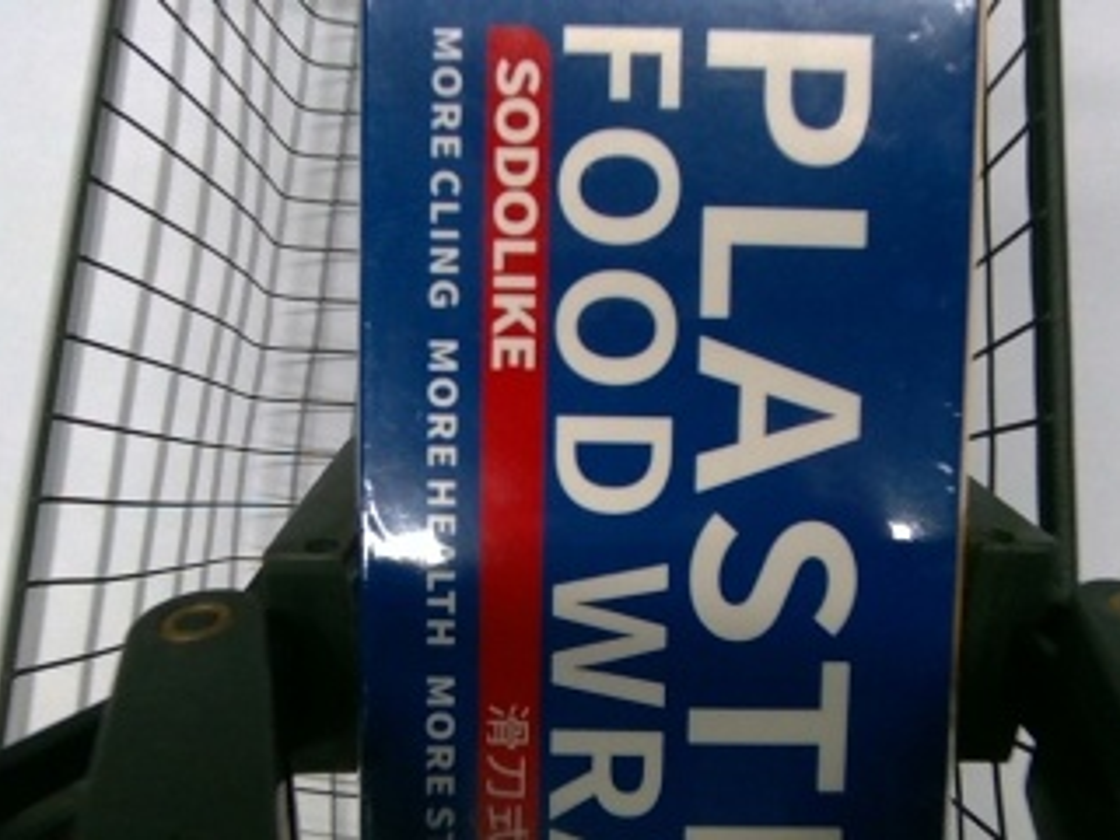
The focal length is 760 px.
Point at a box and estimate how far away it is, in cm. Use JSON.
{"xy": [663, 421], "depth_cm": 5.7}
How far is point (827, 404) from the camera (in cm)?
5.7
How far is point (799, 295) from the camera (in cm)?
5.6
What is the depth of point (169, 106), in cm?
20.7
